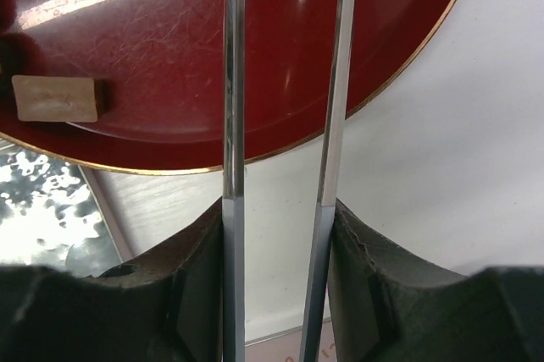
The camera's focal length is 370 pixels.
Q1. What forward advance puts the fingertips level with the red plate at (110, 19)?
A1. 3 in in the pointing direction.

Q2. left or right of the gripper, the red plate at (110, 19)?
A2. From what I can see, left.

